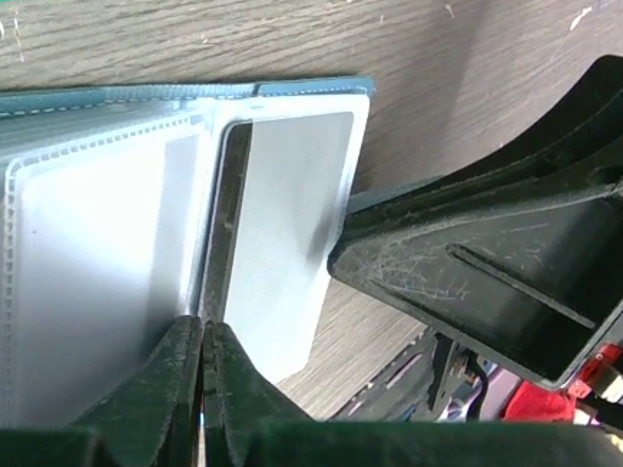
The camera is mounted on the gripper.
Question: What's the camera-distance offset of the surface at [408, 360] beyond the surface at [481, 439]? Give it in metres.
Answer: approximately 0.323 m

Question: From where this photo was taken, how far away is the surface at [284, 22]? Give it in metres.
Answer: approximately 0.155 m

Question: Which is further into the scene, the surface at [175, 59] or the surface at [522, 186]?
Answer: the surface at [522, 186]

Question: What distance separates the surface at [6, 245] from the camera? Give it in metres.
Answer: approximately 0.088 m

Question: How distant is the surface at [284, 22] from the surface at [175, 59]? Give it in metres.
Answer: approximately 0.037 m

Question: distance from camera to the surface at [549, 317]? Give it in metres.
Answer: approximately 0.208 m

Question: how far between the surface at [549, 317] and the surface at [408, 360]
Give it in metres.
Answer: approximately 0.157 m

